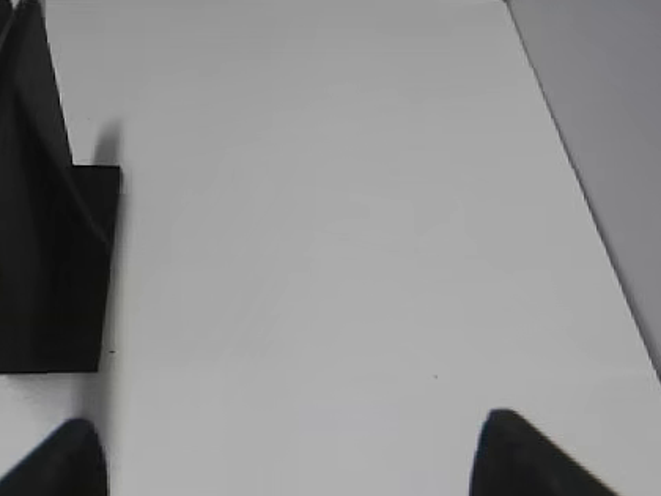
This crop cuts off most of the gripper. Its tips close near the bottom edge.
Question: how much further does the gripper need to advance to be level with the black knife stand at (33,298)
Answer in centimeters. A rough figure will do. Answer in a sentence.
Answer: Ignoring sideways offset, the black knife stand at (33,298) is ahead of the fingertips along the gripper's axis by 26 cm.

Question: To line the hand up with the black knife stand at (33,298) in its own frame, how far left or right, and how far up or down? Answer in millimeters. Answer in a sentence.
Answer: The alignment correction needed for the black knife stand at (33,298) in gripper coordinates is 127 mm left and 81 mm down.

